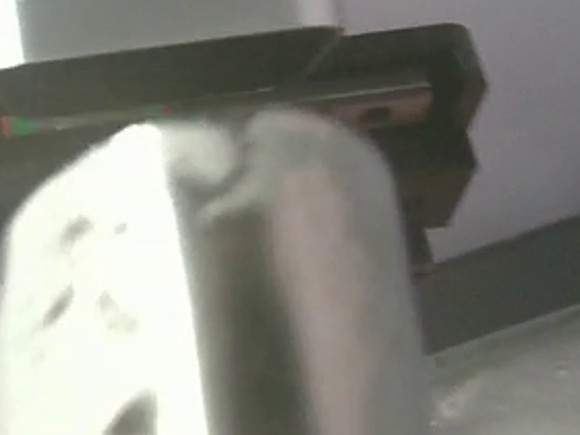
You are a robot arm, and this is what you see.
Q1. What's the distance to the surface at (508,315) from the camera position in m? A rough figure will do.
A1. roughly 0.58 metres

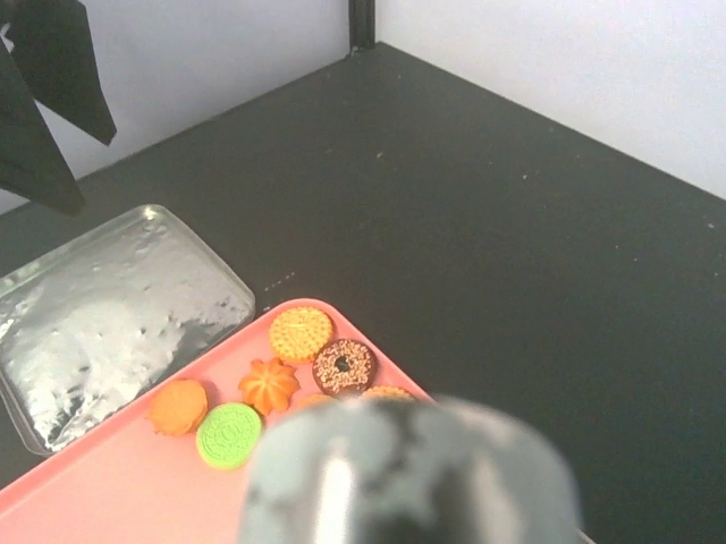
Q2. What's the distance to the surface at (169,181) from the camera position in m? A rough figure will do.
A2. roughly 0.51 metres

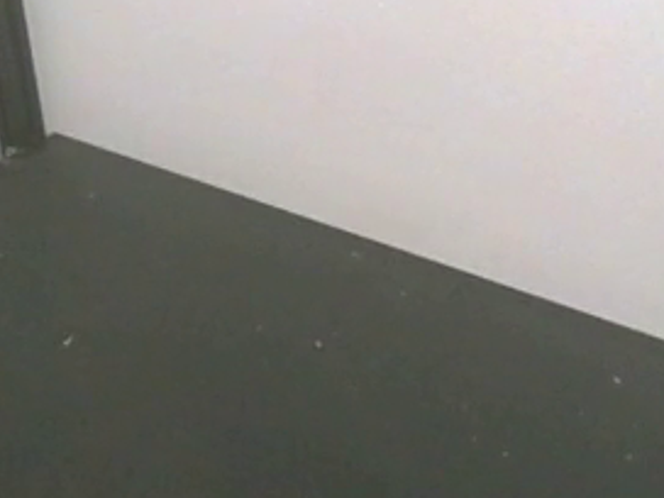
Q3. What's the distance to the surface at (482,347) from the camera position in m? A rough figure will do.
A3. roughly 0.63 metres

